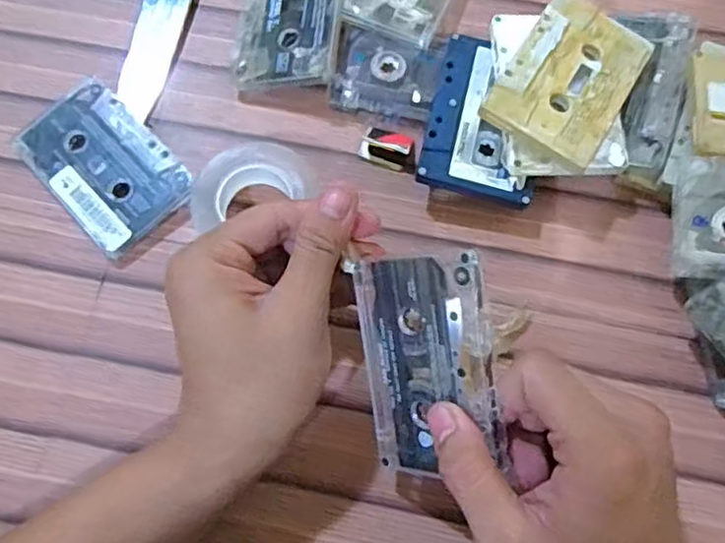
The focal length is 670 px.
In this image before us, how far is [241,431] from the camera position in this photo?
0.279 metres

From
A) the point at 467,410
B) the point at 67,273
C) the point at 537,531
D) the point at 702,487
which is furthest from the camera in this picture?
the point at 67,273

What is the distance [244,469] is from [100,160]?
19.9 cm

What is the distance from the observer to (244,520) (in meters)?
0.320

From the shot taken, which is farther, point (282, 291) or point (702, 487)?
point (702, 487)

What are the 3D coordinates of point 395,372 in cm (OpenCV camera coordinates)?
(1.5, 4.6, 30.1)

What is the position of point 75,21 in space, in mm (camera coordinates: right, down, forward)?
(-186, -162, 432)

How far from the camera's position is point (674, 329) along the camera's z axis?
354 mm

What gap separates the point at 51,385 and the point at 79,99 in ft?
0.540

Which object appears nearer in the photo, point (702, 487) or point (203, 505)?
point (203, 505)

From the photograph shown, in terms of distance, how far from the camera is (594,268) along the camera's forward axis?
1.202ft

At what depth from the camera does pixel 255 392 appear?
277 millimetres

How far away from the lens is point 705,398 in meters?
0.345

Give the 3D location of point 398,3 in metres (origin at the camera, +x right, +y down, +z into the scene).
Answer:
(0.022, -0.162, 0.403)

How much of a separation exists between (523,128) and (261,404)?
19.1cm

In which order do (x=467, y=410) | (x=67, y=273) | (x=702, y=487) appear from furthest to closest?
(x=67, y=273) > (x=702, y=487) > (x=467, y=410)

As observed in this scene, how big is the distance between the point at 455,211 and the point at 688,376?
15.0cm

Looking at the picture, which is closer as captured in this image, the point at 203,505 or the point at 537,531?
the point at 537,531

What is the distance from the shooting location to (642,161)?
366 millimetres

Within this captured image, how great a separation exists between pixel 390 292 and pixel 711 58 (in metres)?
0.234

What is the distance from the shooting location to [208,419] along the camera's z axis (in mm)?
275

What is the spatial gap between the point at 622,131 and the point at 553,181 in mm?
45

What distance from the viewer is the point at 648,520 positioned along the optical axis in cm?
24.4
